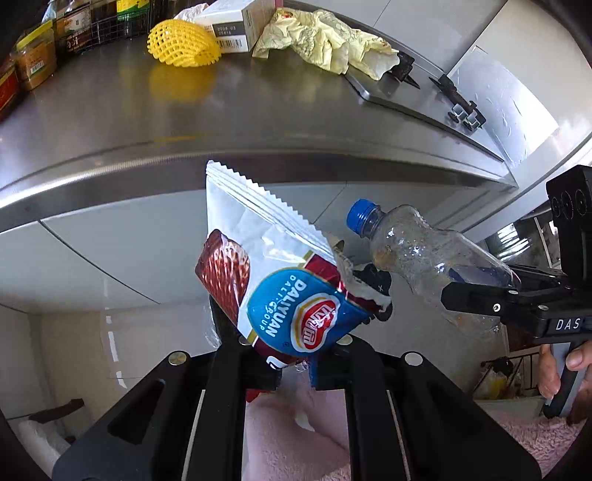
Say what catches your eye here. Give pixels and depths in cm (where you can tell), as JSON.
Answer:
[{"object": "bottle", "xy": [426, 255], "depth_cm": 13.5}, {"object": "yellow foam fruit net", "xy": [181, 44]}, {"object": "white carton", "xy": [229, 22]}]

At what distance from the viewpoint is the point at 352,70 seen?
255 mm

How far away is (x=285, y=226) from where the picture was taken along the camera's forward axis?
0.070 meters

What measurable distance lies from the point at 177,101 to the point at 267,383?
0.201 m

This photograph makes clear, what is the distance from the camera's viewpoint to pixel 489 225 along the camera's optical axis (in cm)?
67.3

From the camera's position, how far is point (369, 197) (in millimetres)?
333

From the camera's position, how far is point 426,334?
109.7 centimetres

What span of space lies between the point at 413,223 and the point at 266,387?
0.456ft

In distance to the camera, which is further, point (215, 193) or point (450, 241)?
point (450, 241)

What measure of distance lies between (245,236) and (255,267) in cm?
1.1

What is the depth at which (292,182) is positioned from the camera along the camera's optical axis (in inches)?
7.55

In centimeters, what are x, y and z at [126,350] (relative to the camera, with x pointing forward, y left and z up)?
(62.7, 67.1, -44.5)

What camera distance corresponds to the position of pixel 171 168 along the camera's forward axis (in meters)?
0.130

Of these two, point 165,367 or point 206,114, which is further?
point 206,114

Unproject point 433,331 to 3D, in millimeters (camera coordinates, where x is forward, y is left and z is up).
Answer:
(1124, -837, -569)

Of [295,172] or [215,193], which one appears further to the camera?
[295,172]

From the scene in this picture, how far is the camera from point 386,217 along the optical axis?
0.155 metres

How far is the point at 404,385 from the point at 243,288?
0.206 feet
